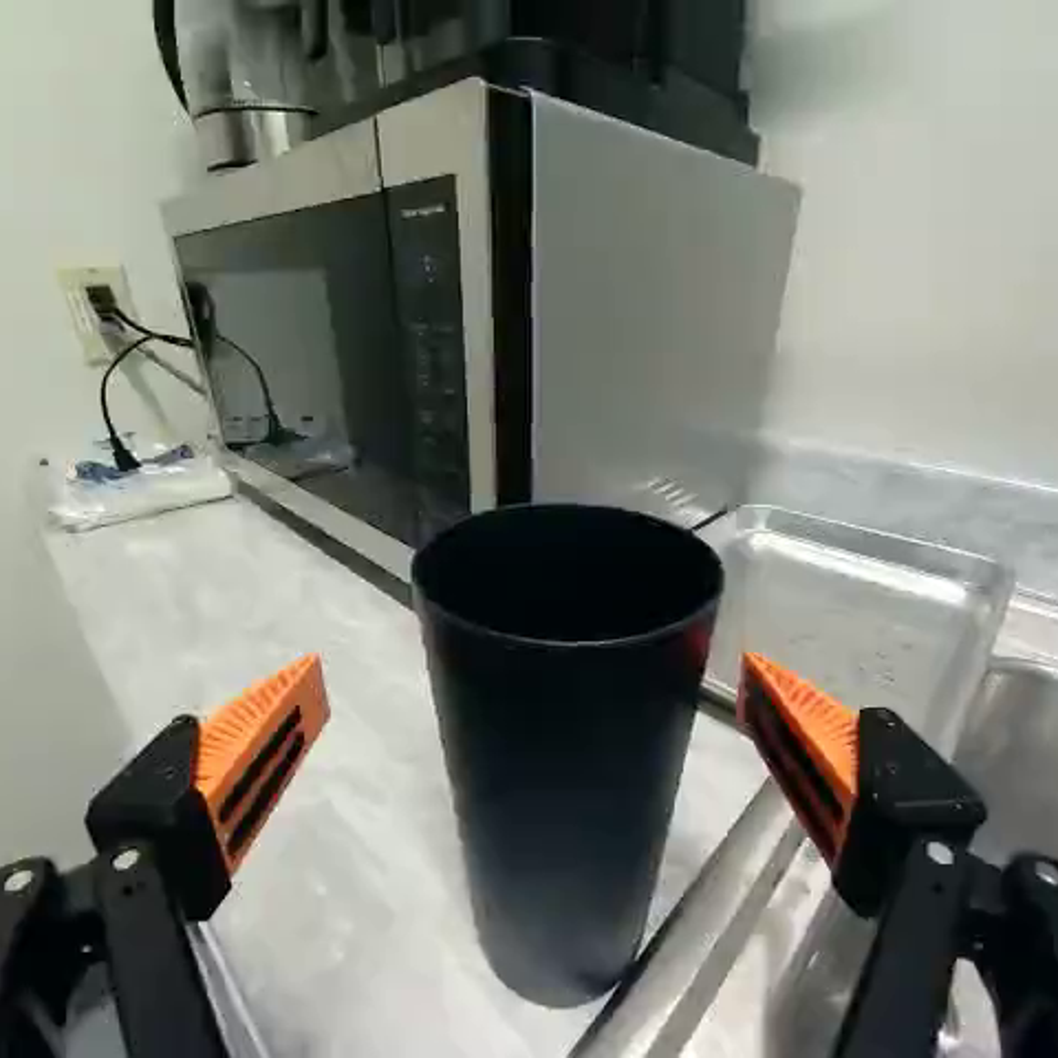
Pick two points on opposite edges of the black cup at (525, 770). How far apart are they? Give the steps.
Real size ≈ 17.2 cm
Edge pixels: (486, 955), (583, 505)
Size in pixels = sqrt((583 - 486)^2 + (955 - 505)^2) = 460 px
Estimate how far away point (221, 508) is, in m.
0.641
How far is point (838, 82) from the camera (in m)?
0.464
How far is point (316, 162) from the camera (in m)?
0.322
